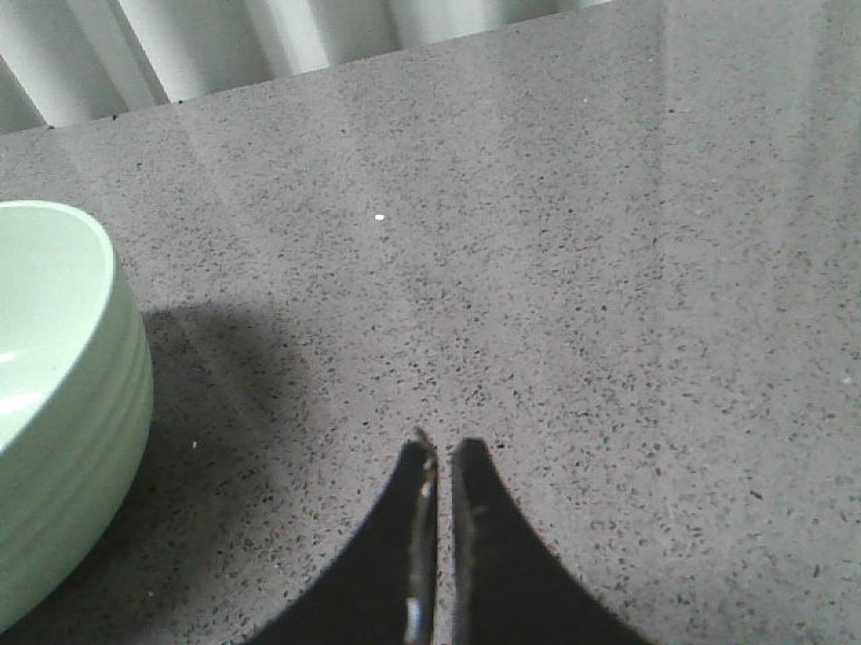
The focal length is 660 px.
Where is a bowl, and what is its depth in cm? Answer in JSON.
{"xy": [76, 366], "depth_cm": 19.8}
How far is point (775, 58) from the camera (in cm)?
42.4
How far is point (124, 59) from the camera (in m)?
0.60
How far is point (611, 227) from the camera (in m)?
0.34
